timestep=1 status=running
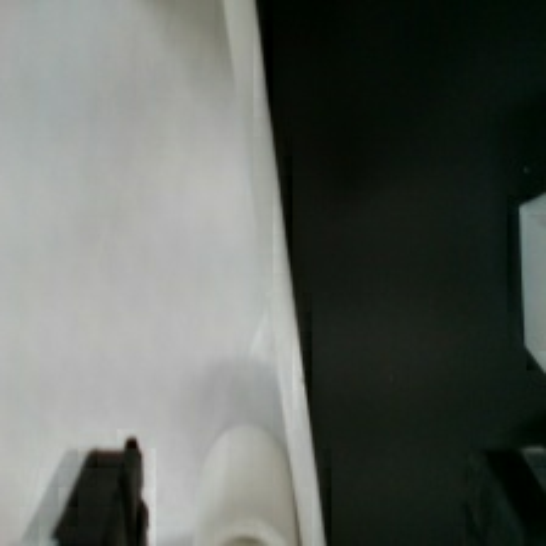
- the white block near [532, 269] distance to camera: 12.5 centimeters.
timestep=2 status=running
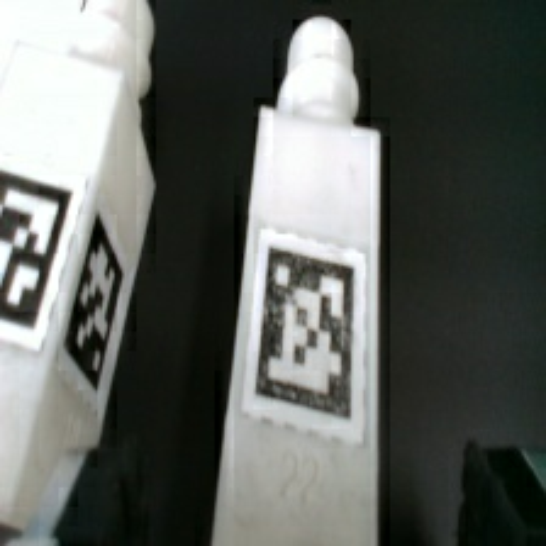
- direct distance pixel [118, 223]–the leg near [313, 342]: 5.7 centimeters.
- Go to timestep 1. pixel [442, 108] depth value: 11.8 centimeters.
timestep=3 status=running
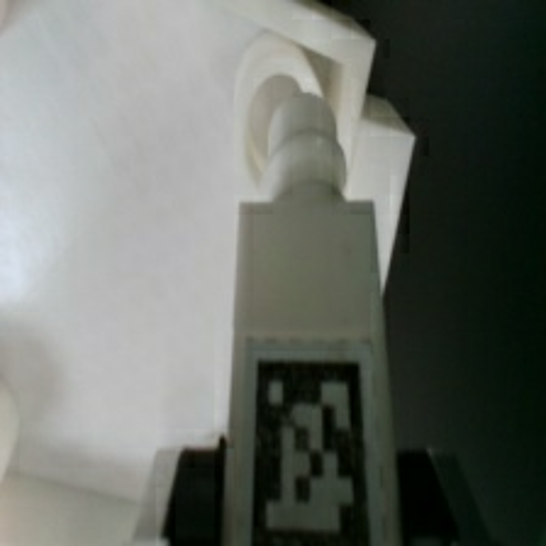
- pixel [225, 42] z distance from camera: 14.8 centimeters.
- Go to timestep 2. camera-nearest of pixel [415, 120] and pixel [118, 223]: Pixel [118, 223].
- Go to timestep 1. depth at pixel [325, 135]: 11.8 centimeters.
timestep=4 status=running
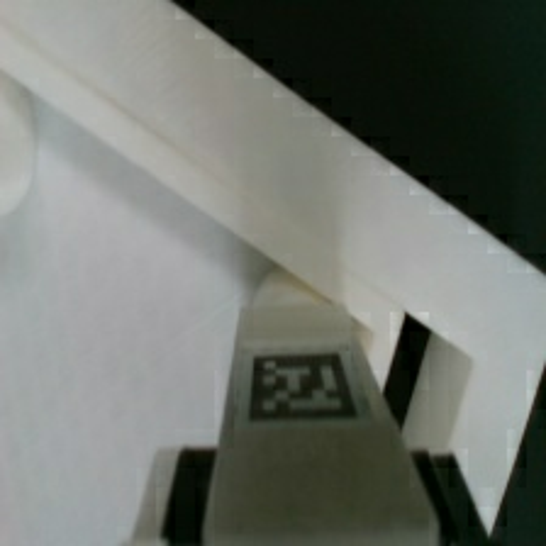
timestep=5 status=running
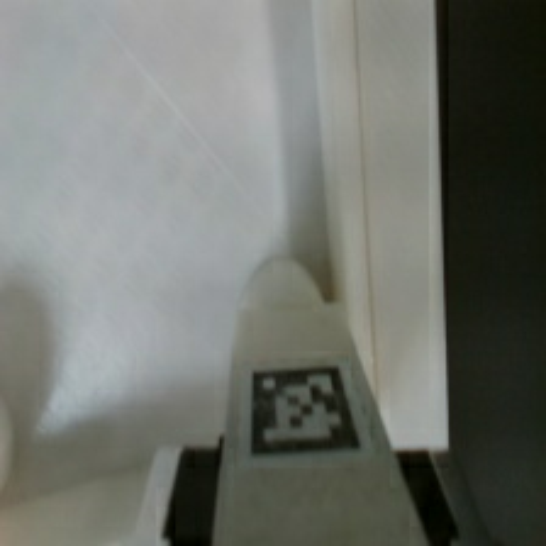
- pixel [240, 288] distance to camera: 13.4 centimeters.
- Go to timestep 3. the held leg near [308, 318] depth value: 7.5 centimeters.
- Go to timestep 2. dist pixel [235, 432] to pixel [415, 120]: 9.7 centimeters.
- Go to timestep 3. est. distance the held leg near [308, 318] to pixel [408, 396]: 14.4 centimeters.
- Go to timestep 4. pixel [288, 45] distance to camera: 12.8 centimeters.
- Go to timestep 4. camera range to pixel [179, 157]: 10.7 centimeters.
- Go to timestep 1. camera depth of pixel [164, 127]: 11.2 centimeters.
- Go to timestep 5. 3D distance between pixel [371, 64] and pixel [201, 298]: 7.1 centimeters.
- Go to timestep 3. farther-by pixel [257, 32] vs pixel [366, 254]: 6.9 centimeters.
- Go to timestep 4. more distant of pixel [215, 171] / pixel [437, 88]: Pixel [437, 88].
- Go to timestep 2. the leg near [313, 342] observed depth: 7.9 centimeters.
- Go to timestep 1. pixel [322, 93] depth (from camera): 11.5 centimeters.
